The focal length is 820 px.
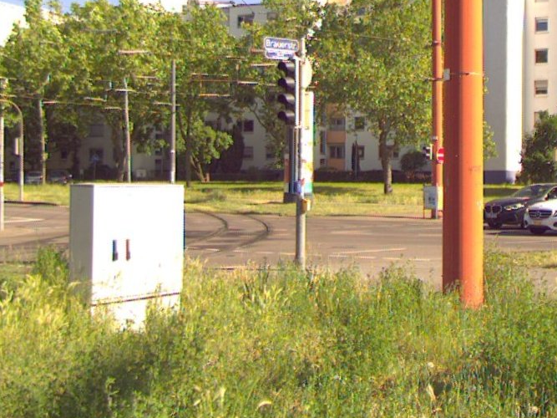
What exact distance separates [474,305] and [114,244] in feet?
11.2

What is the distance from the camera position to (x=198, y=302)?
27.8 ft

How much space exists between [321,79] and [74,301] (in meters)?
49.3

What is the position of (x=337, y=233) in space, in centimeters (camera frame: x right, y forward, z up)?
(154, 2114, -61)

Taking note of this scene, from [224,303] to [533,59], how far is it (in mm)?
69874

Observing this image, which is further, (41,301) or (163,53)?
(163,53)

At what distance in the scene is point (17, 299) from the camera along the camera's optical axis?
297 inches

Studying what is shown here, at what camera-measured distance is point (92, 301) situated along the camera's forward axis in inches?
305

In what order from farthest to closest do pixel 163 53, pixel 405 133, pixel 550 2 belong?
pixel 550 2 > pixel 405 133 > pixel 163 53

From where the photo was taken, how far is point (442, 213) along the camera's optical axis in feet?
29.0

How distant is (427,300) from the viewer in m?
7.45

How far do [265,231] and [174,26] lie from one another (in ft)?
170

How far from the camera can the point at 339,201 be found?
125ft

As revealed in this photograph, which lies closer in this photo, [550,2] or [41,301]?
[41,301]

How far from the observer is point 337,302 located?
27.5 ft

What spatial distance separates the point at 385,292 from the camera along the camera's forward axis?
7976 mm

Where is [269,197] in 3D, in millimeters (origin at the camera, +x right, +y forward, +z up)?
(-418, 40762, 567)

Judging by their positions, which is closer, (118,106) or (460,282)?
(460,282)

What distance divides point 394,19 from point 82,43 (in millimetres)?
23520

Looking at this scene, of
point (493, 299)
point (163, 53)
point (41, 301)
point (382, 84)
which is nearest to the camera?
point (41, 301)

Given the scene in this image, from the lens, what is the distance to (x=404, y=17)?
53.7m

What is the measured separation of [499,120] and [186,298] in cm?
6578

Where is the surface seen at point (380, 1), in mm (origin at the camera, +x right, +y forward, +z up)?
(7053, 55905, 13790)
